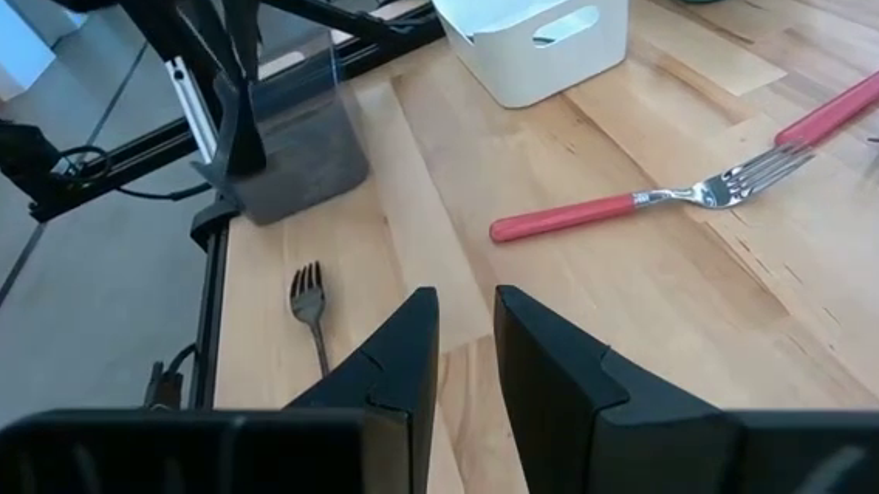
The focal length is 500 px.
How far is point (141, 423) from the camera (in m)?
0.035
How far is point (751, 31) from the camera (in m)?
0.417
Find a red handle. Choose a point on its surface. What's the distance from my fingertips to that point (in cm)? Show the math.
Where the fingertips would meet: at (472, 303), depth ≈ 10.9 cm
Red handle: at (525, 225), depth ≈ 34.2 cm
Forward = object depth − fingertip depth = 34.2 − 10.9 = 23.3 cm
Right of the fingertips ≈ 5.9 cm
Down from the fingertips ≈ -1.4 cm
Total distance = √(forward² + right² + down²) = √(23.3² + 5.9² + (-1.4)²) = 24.1 cm
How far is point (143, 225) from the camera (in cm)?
232.1
